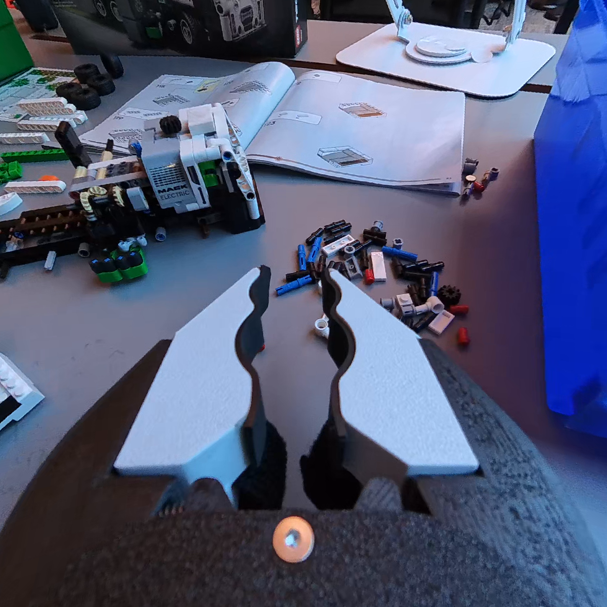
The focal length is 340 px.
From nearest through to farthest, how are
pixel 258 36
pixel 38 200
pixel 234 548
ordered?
pixel 234 548
pixel 38 200
pixel 258 36

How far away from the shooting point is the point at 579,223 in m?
0.170

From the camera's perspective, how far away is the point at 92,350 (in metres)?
0.202

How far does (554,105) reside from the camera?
0.258 m

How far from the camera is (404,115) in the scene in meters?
0.341

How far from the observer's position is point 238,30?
17.61 inches

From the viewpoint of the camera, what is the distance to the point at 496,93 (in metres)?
0.354

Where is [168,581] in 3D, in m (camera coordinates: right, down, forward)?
(-0.018, 0.038, 0.045)

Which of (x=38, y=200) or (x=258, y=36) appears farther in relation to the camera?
(x=258, y=36)

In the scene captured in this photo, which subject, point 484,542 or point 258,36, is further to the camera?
point 258,36

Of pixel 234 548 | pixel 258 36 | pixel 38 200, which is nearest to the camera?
pixel 234 548

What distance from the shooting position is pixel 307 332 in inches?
7.93

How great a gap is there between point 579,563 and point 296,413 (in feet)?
0.433

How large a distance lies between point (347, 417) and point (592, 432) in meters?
0.122

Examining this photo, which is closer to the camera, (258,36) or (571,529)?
(571,529)

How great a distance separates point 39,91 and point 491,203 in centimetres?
56.5

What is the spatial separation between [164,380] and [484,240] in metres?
0.232

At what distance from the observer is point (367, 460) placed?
0.068 m

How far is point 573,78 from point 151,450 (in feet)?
1.024

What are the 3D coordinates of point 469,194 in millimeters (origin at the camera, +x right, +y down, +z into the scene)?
(128, -83, 263)

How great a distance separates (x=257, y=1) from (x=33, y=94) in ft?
1.025

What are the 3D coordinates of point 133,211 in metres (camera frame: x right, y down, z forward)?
(-0.113, -0.060, 0.223)

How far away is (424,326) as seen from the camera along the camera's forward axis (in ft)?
0.638
